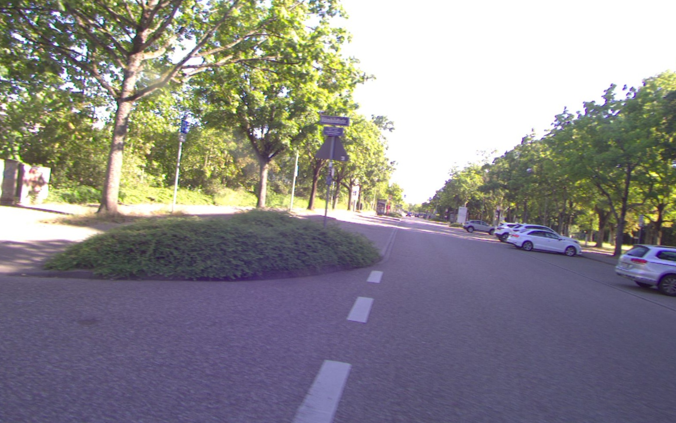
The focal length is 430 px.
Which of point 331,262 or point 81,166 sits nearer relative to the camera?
point 331,262

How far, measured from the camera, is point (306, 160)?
38297 mm

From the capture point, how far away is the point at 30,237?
7.95 metres

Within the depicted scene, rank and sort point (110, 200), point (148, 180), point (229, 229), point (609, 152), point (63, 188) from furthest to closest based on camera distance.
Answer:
point (609, 152) → point (148, 180) → point (63, 188) → point (110, 200) → point (229, 229)

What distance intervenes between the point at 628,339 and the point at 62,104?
13942 mm

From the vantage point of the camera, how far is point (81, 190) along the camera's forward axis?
43.4ft

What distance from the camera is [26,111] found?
12008 mm

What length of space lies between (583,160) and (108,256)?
29.9 m

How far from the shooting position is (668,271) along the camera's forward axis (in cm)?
1315

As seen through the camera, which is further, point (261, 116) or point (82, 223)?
point (261, 116)

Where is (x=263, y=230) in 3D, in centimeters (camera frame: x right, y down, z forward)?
(-150, 36, 856)

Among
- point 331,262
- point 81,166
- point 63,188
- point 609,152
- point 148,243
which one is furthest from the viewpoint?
point 609,152

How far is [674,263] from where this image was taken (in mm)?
13176

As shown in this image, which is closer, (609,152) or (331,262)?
(331,262)

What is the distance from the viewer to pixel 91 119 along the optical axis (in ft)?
53.4

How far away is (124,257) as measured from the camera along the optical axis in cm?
655

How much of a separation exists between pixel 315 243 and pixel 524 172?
44.3 m

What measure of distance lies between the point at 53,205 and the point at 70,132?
257cm

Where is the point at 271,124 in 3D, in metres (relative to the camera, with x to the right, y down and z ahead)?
(-3.16, -3.94, 20.15)

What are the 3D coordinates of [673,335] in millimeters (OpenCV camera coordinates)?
(6013, 2129, 7666)

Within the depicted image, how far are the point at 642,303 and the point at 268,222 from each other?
9972 mm

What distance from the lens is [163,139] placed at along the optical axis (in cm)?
1995

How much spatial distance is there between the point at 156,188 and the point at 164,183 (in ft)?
10.1
